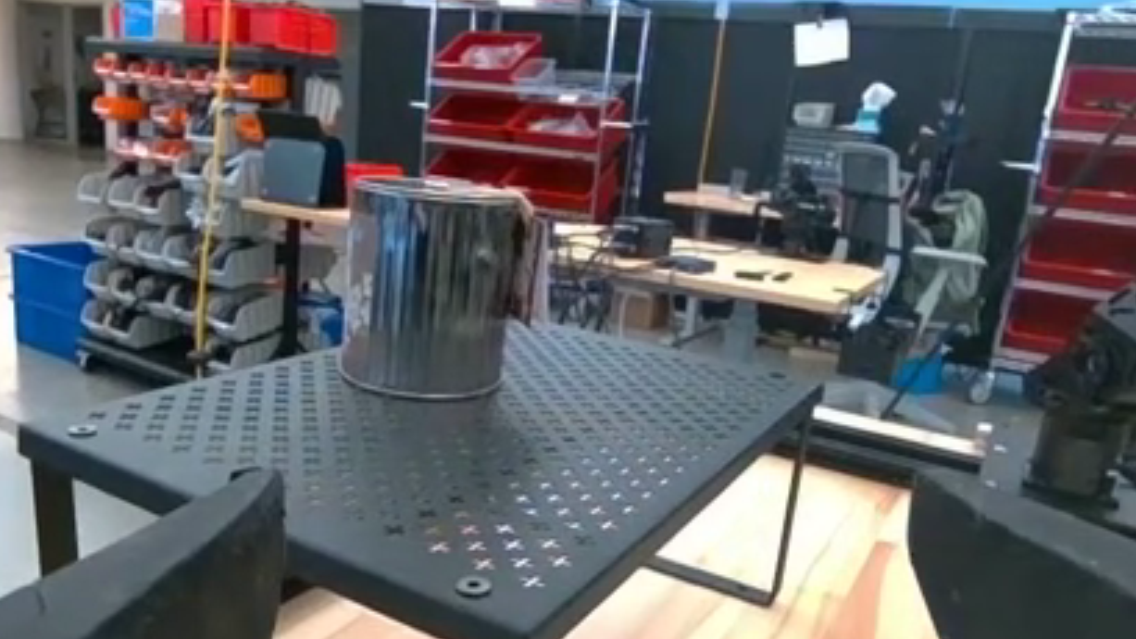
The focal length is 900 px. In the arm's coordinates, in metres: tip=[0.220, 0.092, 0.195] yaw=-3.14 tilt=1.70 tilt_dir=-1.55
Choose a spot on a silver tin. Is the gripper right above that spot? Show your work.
Silver tin: pixel (429, 284)
Going straight down, the gripper lands: below the picture
Gap right in the picture ≈ -0.052 m
Gap up in the picture ≈ 0.282 m
Picture right, in the arm's axes = (cos(yaw), sin(yaw)) = (cos(-3.14), sin(-3.14)) = (-1.000, -0.002)
Picture up, in the arm's axes = (-sin(yaw), cos(yaw)) = (0.002, -1.000)
Move = gap right × picture right + gap up × picture up = -0.052 × (-1.000, -0.002) + 0.282 × (0.002, -1.000) = (0.053, -0.282) m
New position = tip + move = (0.220, 0.092) + (0.053, -0.282) = (0.273, -0.190) m
Distance to move = √(0.053² + (-0.282)²) = 0.287 m
Lined up (within 0.02 m)? 0.287 ≥ 0.02, so no
